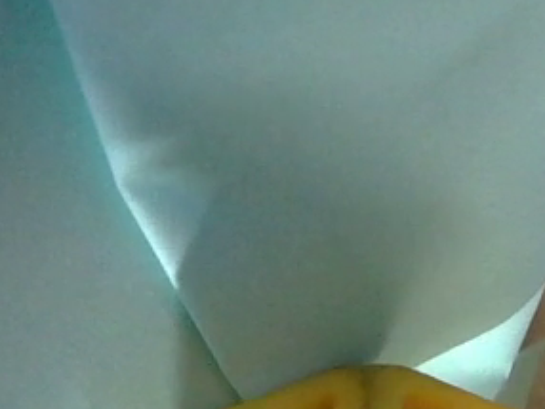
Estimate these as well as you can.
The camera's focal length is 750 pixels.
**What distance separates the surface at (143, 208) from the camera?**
About 0.068 m

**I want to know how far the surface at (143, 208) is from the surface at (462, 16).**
About 0.044 m

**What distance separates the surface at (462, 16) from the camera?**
About 0.085 m

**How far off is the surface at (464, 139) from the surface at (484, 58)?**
About 0.011 m

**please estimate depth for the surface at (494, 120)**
About 0.096 m

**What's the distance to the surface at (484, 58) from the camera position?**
About 0.090 m

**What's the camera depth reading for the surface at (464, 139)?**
About 0.093 m

